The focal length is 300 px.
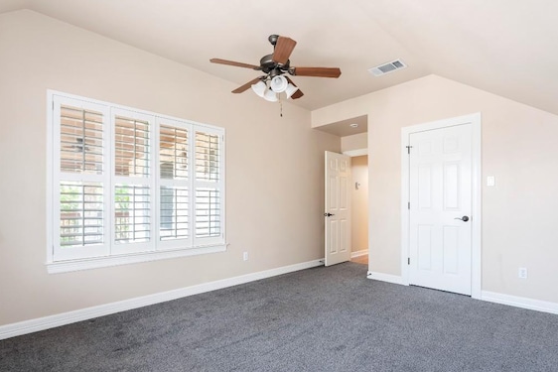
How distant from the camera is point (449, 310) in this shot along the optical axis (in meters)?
3.21

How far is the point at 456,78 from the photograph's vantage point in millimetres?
3731

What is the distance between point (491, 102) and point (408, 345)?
9.88ft

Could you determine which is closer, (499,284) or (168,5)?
(168,5)

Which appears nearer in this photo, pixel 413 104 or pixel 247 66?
pixel 247 66

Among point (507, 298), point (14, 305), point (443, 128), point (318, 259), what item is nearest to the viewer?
point (14, 305)

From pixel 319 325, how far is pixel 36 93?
3.42 metres

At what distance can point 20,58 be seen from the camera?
8.96 ft

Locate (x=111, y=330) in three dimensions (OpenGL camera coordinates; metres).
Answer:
(-1.54, -1.34, -2.69)

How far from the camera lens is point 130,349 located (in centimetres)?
234

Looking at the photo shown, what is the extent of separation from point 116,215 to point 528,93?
14.5 feet

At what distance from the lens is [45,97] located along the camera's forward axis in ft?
9.28

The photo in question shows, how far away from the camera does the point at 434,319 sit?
2.92 metres

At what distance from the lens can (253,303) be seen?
345 cm

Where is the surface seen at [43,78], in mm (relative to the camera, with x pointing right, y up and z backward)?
(-2224, 1007, -2836)

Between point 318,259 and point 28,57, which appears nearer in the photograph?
point 28,57

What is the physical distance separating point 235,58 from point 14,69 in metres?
2.11

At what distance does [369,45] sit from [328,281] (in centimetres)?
319

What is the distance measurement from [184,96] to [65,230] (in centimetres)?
205

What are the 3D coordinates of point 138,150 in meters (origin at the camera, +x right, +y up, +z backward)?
(-1.61, 0.41, -3.42)

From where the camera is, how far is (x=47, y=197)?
2.77m

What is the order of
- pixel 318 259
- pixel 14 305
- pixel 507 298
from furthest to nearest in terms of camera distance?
pixel 318 259, pixel 507 298, pixel 14 305

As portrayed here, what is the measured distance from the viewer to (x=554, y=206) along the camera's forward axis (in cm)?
319
